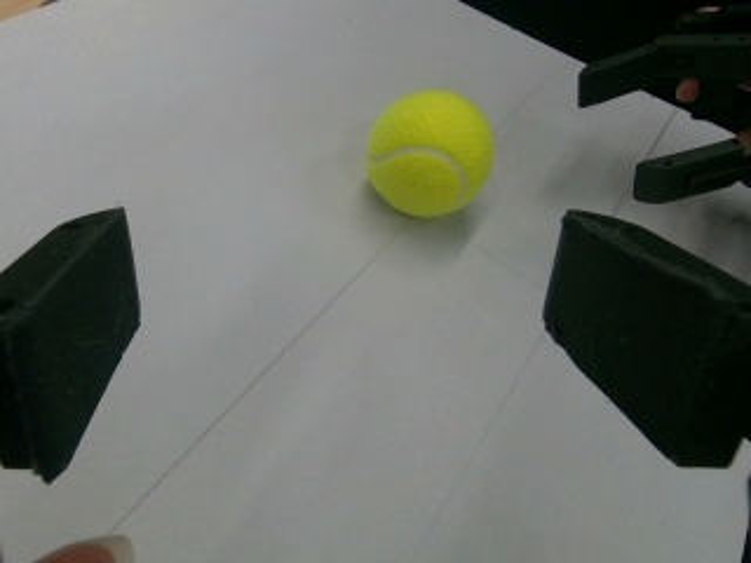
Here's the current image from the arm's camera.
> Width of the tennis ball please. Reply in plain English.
My estimate is 6.1 cm.
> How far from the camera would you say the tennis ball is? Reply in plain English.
It's 24.5 cm away.
